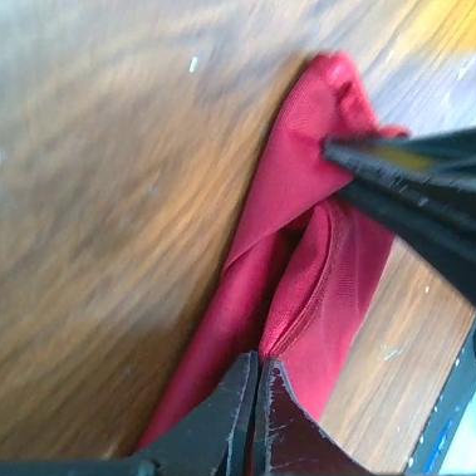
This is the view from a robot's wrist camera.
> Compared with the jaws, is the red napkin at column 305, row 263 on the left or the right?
Right
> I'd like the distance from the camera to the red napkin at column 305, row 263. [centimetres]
About 16.2 cm
